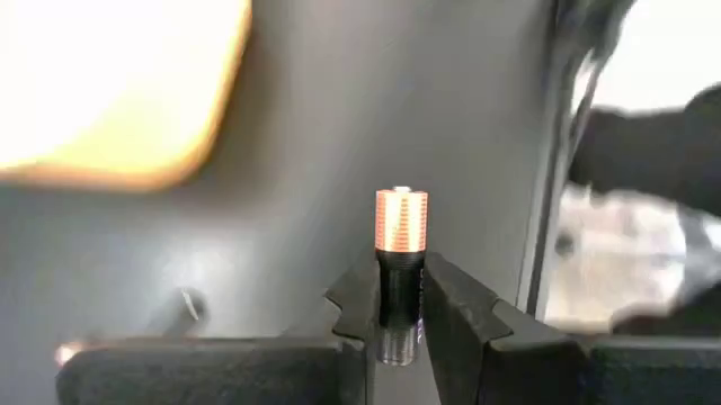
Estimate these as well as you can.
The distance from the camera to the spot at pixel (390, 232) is 9.6 cm.
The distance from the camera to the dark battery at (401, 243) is 9.5 cm.
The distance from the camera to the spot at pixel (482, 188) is 24.9 cm.
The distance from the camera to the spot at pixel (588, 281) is 24.9 cm.
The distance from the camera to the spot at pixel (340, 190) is 23.5 cm.
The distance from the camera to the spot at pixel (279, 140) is 23.4 cm.
